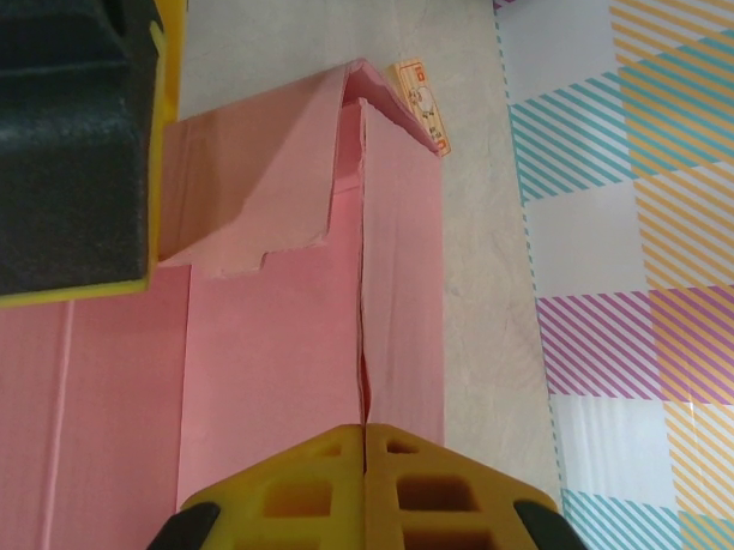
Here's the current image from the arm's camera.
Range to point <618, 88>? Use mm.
around 363 mm
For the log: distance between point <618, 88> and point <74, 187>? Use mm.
around 404 mm
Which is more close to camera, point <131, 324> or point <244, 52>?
point <131, 324>
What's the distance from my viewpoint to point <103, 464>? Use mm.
around 144 mm
